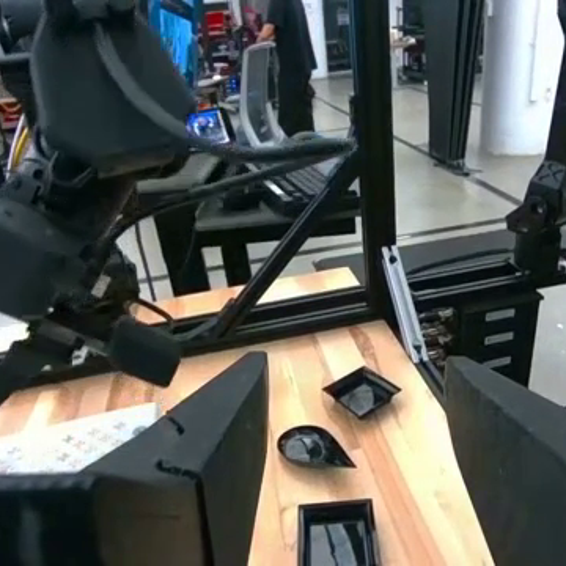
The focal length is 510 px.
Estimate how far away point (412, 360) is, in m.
0.618
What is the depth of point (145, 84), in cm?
21.9
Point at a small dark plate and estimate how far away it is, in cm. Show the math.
Location: (337, 533)
Opposite edges: (299, 532), (376, 532)
Size in the image = 376 - 299 = 77 px
Actual size ≈ 6.3 cm
Depth = focal length · actual size / size in the image = 510 · 6.3 / 77 = 41.7 cm
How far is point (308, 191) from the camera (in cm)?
92.0
